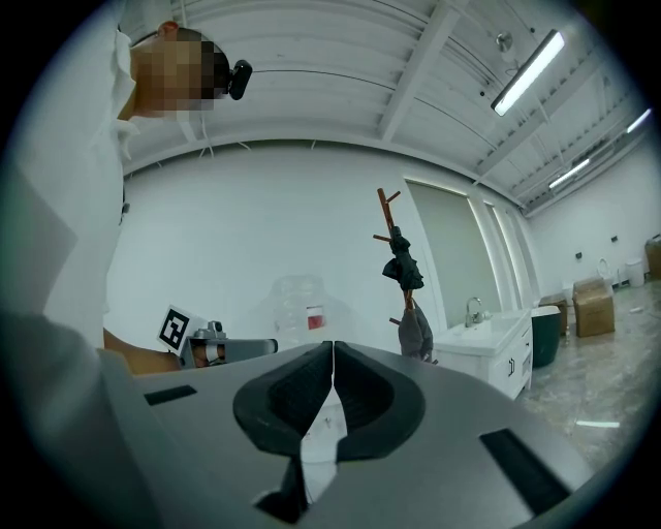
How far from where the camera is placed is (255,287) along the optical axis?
907mm

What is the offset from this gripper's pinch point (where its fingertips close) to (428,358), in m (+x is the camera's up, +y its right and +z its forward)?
(-0.316, 0.382, 0.394)

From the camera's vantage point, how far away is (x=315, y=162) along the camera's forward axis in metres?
1.30

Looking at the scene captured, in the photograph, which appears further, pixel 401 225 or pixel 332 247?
pixel 401 225

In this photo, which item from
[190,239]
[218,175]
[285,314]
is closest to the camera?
[285,314]

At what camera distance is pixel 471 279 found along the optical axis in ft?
5.07

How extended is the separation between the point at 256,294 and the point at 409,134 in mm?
2252

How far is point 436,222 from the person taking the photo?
163.1 centimetres

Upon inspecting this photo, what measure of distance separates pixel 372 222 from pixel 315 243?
0.50 meters

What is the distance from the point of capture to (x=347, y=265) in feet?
3.50

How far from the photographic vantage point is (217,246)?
36.49 inches

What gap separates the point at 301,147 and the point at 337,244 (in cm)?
112.1

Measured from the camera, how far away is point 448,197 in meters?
1.87

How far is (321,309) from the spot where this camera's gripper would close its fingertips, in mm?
651

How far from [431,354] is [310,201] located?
1.21 metres

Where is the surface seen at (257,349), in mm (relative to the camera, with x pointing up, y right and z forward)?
(-120, -104, 189)

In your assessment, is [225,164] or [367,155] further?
[367,155]

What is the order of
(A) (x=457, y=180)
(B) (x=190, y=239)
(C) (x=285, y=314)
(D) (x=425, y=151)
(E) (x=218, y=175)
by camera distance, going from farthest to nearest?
(A) (x=457, y=180), (D) (x=425, y=151), (E) (x=218, y=175), (B) (x=190, y=239), (C) (x=285, y=314)

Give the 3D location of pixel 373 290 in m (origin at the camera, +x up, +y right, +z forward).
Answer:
(-0.185, 0.284, 1.049)

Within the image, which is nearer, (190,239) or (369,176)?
(190,239)

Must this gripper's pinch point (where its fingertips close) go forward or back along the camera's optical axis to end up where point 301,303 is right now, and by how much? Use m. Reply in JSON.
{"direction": "forward", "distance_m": 0.580}

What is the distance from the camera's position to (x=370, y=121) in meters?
1.28

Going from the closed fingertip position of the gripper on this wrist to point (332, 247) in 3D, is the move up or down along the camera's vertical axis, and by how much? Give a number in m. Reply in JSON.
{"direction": "up", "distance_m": 0.169}

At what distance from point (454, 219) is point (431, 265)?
1156 mm

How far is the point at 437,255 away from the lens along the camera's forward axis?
147.9cm

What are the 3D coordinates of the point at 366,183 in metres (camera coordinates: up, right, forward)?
(0.749, 0.314, 1.335)

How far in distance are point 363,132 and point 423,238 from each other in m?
1.22
